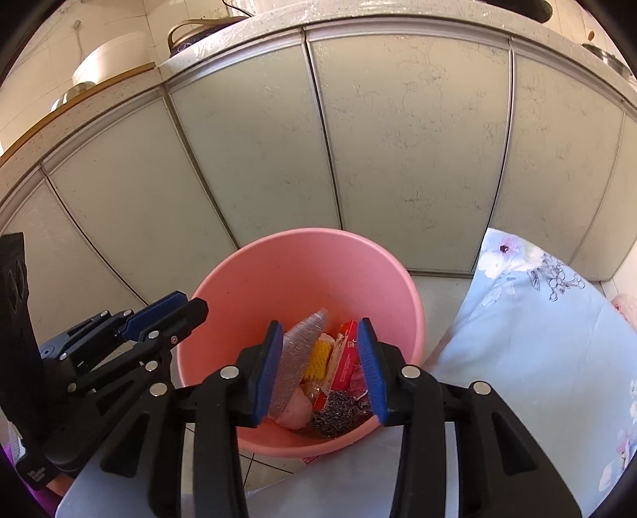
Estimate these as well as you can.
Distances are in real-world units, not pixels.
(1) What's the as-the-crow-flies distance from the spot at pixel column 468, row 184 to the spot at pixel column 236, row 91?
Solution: 55.5 centimetres
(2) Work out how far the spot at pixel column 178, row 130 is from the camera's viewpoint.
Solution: 49.7 centimetres
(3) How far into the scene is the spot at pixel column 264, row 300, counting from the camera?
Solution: 30.1 centimetres
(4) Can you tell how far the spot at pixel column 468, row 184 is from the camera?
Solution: 46.1 centimetres
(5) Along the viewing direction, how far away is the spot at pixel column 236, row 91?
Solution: 41.7 centimetres
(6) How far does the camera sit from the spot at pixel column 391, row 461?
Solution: 11.5 centimetres
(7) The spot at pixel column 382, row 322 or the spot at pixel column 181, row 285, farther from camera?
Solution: the spot at pixel column 181, row 285
